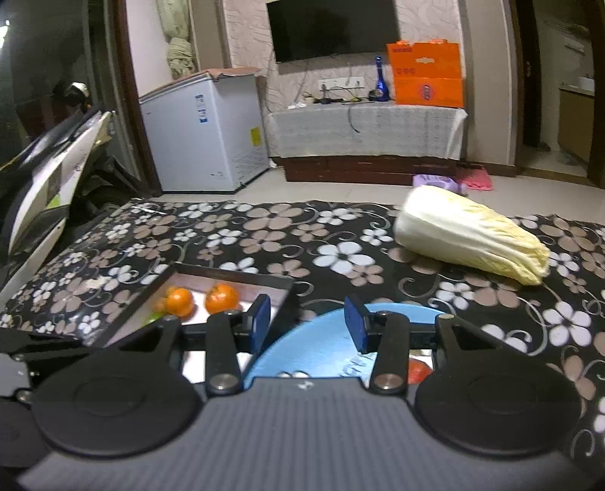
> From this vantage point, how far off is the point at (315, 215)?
Somewhere near 19.0 inches.
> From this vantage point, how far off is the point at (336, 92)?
Somewhere near 74.6 inches.
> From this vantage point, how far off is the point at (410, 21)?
Somewhere near 56.4 inches.
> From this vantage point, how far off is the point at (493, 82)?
Somewhere near 54.9 inches.
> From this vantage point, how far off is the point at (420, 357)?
Somewhere near 8.2 inches.
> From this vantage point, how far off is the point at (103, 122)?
Somewhere near 39.3 inches.
